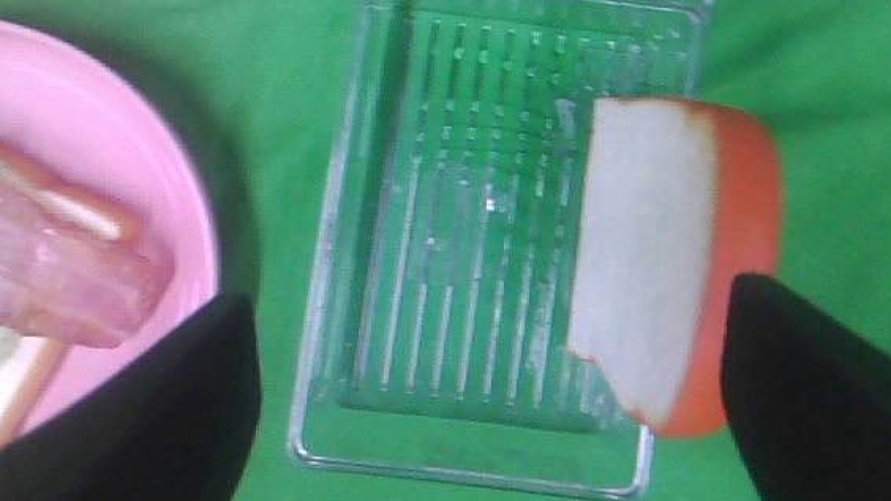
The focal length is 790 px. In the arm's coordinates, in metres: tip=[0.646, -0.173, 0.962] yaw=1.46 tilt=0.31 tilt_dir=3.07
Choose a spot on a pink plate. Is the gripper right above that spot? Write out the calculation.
Pink plate: pixel (48, 100)
Spot straight below the gripper: (472, 176)
Error right in the picture ≈ -0.178 m
Error up in the picture ≈ 0.032 m
Picture right, in the arm's axes = (cos(yaw), sin(yaw)) = (cos(1.46), sin(1.46)) = (0.111, 0.994)
Picture up, in the arm's axes = (-sin(yaw), cos(yaw)) = (-0.994, 0.111)
Move = error right × picture right + error up × picture up = -0.178 × (0.111, 0.994) + 0.032 × (-0.994, 0.111) = (-0.052, -0.173) m
Goal = tip + move = (0.646, -0.173) + (-0.052, -0.173) = (0.594, -0.346) m
Length of the move = √((-0.052)² + (-0.173)²) = 0.181 m
Lined up (within 0.02 m)? 0.181 ≥ 0.02, so no
